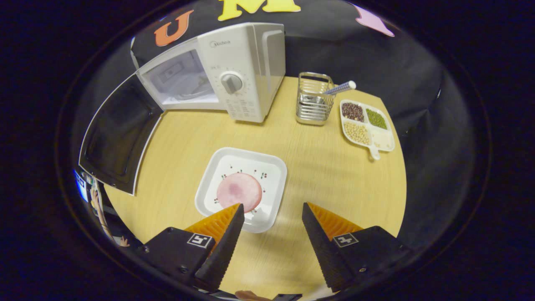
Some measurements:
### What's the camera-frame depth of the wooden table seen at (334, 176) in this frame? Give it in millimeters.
242 mm.

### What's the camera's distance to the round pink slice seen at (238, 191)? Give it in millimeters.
228 mm.

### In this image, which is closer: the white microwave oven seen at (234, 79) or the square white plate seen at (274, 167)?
The white microwave oven.

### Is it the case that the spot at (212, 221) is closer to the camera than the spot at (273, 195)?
Yes.

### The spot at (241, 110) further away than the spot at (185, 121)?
No.

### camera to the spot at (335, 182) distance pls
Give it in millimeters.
235 mm.

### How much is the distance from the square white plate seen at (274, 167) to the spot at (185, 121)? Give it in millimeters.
321 mm.

